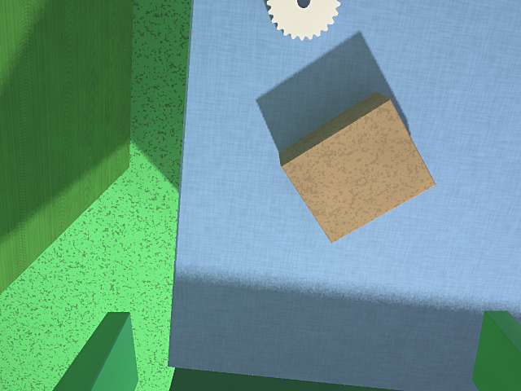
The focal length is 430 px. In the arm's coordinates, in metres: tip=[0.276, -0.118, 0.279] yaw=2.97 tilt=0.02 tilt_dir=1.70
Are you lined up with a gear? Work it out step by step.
Gear: pixel (303, 17)
Where the gripper would land: (276, 141)
Error right in the picture ≈ 0.018 m
Error up in the picture ≈ 0.087 m
Picture right, in the arm's axes = (cos(yaw), sin(yaw)) = (cos(2.97), sin(2.97)) = (-0.985, 0.171)
Picture up, in the arm's axes = (-sin(yaw), cos(yaw)) = (-0.171, -0.985)
Move = error right · picture right + error up · picture up = 0.018 · (-0.985, 0.171) + 0.087 · (-0.171, -0.985) = (-0.033, -0.083) m
Target = tip + move = (0.276, -0.118) + (-0.033, -0.083) = (0.243, -0.201) m
Length of the move = √((-0.033)² + (-0.083)²) = 0.089 m
Lined up (within 0.02 m)? 0.089 ≥ 0.02, so no
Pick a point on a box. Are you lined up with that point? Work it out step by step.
Box: pixel (356, 167)
Where the gripper would land: (276, 141)
Error right in the picture ≈ 0.054 m
Error up in the picture ≈ -0.010 m
Picture right, in the arm's axes = (cos(yaw), sin(yaw)) = (cos(2.97), sin(2.97)) = (-0.985, 0.171)
Picture up, in the arm's axes = (-sin(yaw), cos(yaw)) = (-0.171, -0.985)
Move = error right · picture right + error up · picture up = 0.054 · (-0.985, 0.171) + (-0.010) · (-0.171, -0.985) = (-0.051, 0.019) m
Target = tip + move = (0.276, -0.118) + (-0.051, 0.019) = (0.225, -0.099) m
Length of the move = √((-0.051)² + 0.019²) = 0.054 m
Lined up (within 0.02 m)? 0.054 ≥ 0.02, so no
